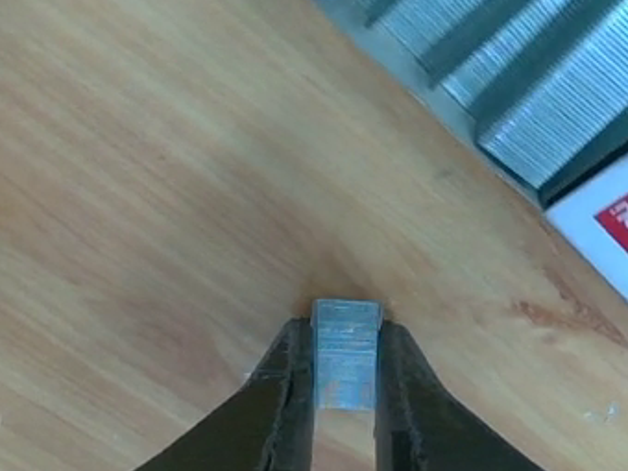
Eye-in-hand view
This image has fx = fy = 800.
Determine whether pixel (211,420) or pixel (185,342) is closer to the camera.
A. pixel (211,420) B. pixel (185,342)
A
Report the depth value at pixel (200,350).
A. 0.255 m B. 0.099 m C. 0.159 m
C
Looking at this photo, what's the depth of pixel (329,152)?
A. 0.132 m B. 0.195 m
A
